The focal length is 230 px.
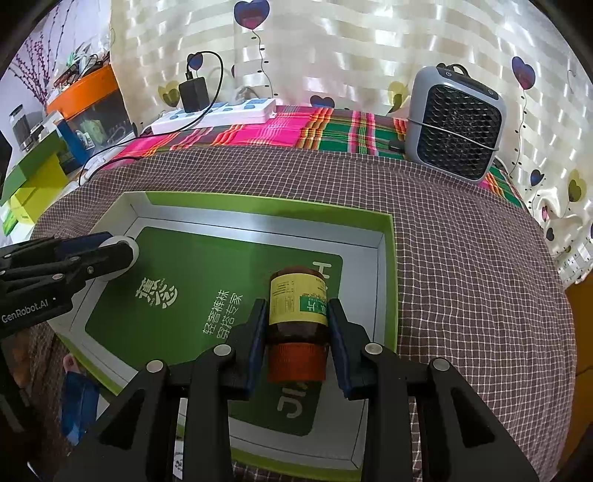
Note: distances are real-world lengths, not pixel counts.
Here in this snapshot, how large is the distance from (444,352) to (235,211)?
0.576 ft

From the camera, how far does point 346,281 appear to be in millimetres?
145

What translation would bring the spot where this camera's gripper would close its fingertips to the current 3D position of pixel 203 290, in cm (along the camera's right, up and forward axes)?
(-6.3, 0.8, 1.5)

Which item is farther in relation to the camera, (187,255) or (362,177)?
(362,177)

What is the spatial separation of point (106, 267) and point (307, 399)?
15.2 centimetres

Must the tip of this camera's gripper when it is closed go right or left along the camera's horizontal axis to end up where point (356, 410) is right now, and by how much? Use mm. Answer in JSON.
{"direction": "right", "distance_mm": 31}

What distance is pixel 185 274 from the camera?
153 mm

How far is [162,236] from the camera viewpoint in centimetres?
17.9

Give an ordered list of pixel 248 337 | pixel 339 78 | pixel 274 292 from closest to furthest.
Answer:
pixel 248 337
pixel 274 292
pixel 339 78

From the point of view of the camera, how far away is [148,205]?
181 millimetres

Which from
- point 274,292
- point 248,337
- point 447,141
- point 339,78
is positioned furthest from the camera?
point 339,78

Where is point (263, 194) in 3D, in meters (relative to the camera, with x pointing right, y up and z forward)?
(-0.030, 0.051, 0.208)

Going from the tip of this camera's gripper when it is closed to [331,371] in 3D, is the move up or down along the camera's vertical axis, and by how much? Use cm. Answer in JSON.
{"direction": "down", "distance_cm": 3.0}

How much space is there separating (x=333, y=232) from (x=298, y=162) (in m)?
0.120

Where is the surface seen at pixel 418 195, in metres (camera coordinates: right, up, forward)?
(0.127, 0.054, 0.206)

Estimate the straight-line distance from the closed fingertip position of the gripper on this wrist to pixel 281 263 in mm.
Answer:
39

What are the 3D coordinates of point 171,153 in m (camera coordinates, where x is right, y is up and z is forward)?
(-0.165, 0.127, 0.252)

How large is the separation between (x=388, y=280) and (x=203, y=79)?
450 millimetres

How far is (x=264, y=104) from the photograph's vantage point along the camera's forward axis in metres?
0.326

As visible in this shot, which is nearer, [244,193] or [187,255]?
[187,255]

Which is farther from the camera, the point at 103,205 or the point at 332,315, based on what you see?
the point at 103,205

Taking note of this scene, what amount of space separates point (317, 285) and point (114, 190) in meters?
0.310

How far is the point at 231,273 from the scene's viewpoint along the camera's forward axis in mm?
153

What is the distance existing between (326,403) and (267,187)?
7.42 inches

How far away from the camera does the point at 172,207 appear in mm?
176

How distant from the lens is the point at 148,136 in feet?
1.211

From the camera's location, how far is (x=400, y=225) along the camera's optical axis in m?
0.181
